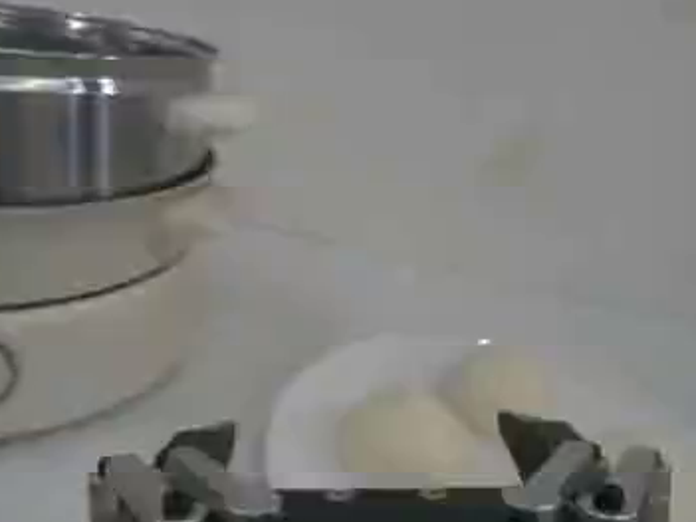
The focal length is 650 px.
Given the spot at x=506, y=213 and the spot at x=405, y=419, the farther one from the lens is the spot at x=506, y=213.
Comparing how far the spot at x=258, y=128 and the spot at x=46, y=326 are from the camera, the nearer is the spot at x=46, y=326.
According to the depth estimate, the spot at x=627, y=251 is 705 mm from the camera.
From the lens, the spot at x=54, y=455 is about 406 mm away.
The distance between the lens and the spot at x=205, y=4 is 690 mm.
